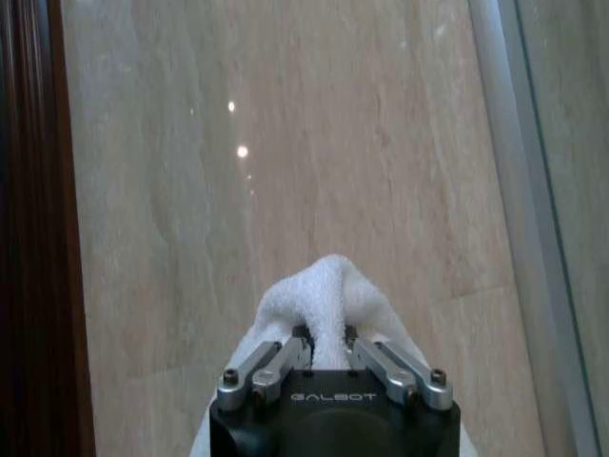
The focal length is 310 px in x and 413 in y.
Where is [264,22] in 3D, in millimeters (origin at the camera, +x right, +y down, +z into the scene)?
(-48, -176, 342)

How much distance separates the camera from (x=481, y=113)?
356mm

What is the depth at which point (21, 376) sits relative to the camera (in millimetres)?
277

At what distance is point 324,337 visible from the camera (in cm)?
16.4

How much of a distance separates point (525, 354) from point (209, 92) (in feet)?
1.33

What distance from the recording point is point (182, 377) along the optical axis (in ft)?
1.00

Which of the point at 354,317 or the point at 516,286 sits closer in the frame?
the point at 354,317

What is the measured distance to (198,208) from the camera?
0.32 meters

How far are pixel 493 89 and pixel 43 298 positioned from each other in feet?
1.63

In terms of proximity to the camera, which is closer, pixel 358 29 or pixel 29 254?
pixel 29 254

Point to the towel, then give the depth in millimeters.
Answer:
(324, 294), 176 millimeters

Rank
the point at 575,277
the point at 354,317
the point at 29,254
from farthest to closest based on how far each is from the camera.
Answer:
1. the point at 575,277
2. the point at 29,254
3. the point at 354,317

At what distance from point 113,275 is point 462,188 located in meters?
0.38

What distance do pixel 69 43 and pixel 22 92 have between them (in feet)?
0.19

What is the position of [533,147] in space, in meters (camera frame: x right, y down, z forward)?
(0.262, -0.075, 0.356)

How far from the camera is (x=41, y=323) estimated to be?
280mm

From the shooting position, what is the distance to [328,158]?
1.103 ft

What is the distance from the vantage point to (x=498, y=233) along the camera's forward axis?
0.35 metres
